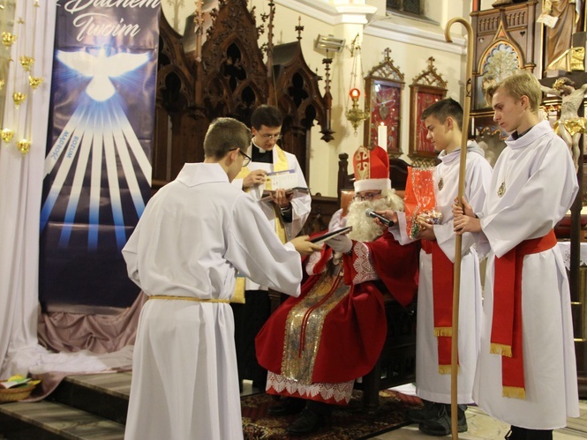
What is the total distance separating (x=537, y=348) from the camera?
3107mm

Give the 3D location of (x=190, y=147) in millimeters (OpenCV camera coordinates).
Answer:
(-1075, -753, 6975)

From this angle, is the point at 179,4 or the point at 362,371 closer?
the point at 362,371

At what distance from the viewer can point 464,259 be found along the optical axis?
3.98 m

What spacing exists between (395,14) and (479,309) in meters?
8.29

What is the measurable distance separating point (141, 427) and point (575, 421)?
294cm

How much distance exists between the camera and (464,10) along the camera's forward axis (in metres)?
11.8

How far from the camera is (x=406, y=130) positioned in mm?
10997

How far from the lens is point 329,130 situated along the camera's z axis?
325 inches

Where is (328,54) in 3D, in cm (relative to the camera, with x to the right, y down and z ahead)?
(51, -238, 961)

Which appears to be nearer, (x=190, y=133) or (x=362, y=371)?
(x=362, y=371)

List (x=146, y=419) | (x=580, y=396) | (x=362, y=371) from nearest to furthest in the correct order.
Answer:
(x=146, y=419) < (x=362, y=371) < (x=580, y=396)

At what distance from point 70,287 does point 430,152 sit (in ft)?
23.7

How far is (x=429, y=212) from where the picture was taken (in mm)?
3937

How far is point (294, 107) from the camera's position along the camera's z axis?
8.08m

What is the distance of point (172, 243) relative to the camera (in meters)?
2.88

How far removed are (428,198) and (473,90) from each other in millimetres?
7289

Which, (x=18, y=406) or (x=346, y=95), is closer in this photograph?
(x=18, y=406)

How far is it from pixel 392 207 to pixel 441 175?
468 mm

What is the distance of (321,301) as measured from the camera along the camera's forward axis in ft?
13.7

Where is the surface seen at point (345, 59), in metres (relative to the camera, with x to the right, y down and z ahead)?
(0.77, -2.36, 9.83)

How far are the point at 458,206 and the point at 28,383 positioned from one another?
127 inches

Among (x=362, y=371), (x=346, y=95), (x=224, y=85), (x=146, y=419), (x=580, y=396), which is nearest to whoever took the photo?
(x=146, y=419)
